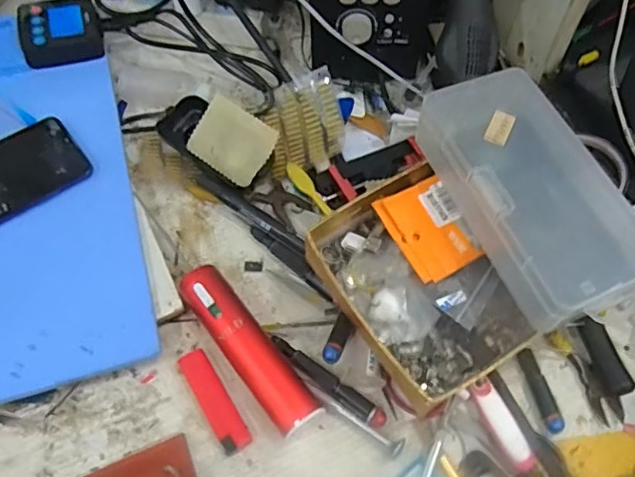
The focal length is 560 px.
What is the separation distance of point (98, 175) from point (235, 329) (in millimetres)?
192

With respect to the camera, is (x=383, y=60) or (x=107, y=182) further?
(x=383, y=60)

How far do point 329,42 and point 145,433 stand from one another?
0.38 m

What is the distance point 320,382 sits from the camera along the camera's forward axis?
0.42 metres

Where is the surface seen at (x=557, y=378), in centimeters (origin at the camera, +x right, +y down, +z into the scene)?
(18.6, 10.8, 42.5)

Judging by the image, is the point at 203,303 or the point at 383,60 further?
the point at 383,60

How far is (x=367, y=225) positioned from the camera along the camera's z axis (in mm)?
442

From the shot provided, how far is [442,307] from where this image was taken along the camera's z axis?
38.1 cm

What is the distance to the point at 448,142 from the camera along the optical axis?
1.312 feet

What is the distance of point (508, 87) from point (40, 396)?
16.24 inches

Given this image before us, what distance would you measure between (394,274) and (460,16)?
22.6 cm

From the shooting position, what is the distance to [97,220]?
1.557 ft

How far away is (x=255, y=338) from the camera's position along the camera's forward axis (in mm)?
415

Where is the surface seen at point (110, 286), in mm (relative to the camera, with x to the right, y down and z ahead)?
(-159, 37, 446)

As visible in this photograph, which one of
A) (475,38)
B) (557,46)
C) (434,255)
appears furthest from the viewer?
(557,46)

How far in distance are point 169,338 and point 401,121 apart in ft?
0.89

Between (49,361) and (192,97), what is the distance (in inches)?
10.10

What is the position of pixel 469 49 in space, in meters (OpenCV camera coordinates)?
(0.128, -0.159, 0.468)

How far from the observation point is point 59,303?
0.44m

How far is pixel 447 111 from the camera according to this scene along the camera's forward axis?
40.6 centimetres

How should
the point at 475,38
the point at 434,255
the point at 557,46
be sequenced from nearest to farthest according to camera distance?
the point at 434,255 → the point at 475,38 → the point at 557,46

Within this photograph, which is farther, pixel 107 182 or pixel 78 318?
pixel 107 182

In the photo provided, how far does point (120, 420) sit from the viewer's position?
0.42 metres
